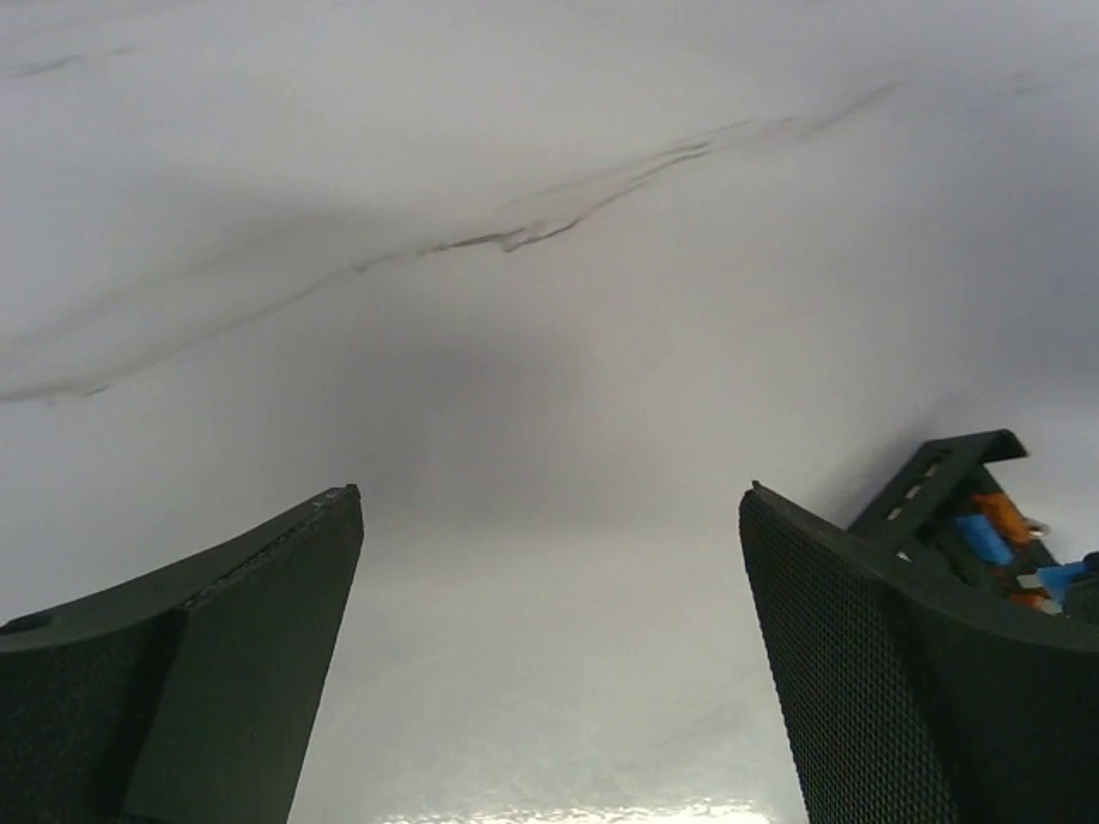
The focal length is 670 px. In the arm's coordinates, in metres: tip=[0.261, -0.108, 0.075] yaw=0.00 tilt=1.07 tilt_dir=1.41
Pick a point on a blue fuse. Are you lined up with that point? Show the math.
Blue fuse: pixel (974, 527)
Where the gripper would land if lowered vertically: (469, 505)
Offset right in the image ≈ 0.167 m
Offset up in the image ≈ -0.008 m
Image right, in the arm's axes = (cos(yaw), sin(yaw)) = (cos(0.00), sin(0.00)) = (1.000, 0.000)
Image up, in the arm's axes = (-sin(yaw), cos(yaw)) = (0.000, 1.000)
Move = offset right × image right + offset up × image up = 0.167 × (1.000, 0.000) + (-0.008) × (0.000, 1.000) = (0.167, -0.008) m
Goal = tip + move = (0.261, -0.108) + (0.167, -0.008) = (0.428, -0.116) m
Distance to move = √(0.167² + (-0.008)²) = 0.167 m
Lined up (within 0.02 m)? 0.167 ≥ 0.02, so no
